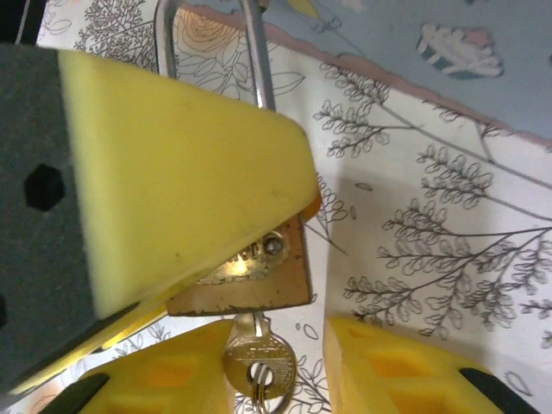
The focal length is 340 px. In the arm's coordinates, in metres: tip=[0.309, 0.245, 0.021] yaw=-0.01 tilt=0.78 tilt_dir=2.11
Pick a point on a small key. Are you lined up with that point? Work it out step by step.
Small key: at (258, 360)
Going straight down, the gripper lands at: (294, 330)
Gap right in the image ≈ 0.005 m, ignoring height (the point only appears left of the landing spot because of the viewpoint)
Gap up in the image ≈ -0.001 m
Image right, in the arm's axes = (cos(yaw), sin(yaw)) = (cos(-0.01), sin(-0.01)) = (1.000, -0.010)
Image up, in the arm's axes = (-sin(yaw), cos(yaw)) = (0.010, 1.000)
Move = gap right × image right + gap up × image up = 0.005 × (1.000, -0.010) + (-0.001) × (0.010, 1.000) = (0.005, -0.001) m
Target = tip + move = (0.309, 0.245) + (0.005, -0.001) = (0.314, 0.244) m
Length of the move = √(0.005² + (-0.001)²) = 0.005 m
Lined up (within 0.02 m)? 0.005 < 0.02, so yes
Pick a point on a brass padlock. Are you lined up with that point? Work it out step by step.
Brass padlock: at (251, 279)
Going straight down, the gripper lands at: (294, 330)
Gap right in the image ≈ 0.010 m, ignoring height (the point only appears left of the landing spot because of the viewpoint)
Gap up in the image ≈ 0.015 m
Image right, in the arm's axes = (cos(yaw), sin(yaw)) = (cos(-0.01), sin(-0.01)) = (1.000, -0.010)
Image up, in the arm's axes = (-sin(yaw), cos(yaw)) = (0.010, 1.000)
Move = gap right × image right + gap up × image up = 0.010 × (1.000, -0.010) + 0.015 × (0.010, 1.000) = (0.010, 0.015) m
Target = tip + move = (0.309, 0.245) + (0.010, 0.015) = (0.319, 0.260) m
Length of the move = √(0.010² + 0.015²) = 0.018 m
Lined up (within 0.02 m)? 0.018 < 0.02, so yes
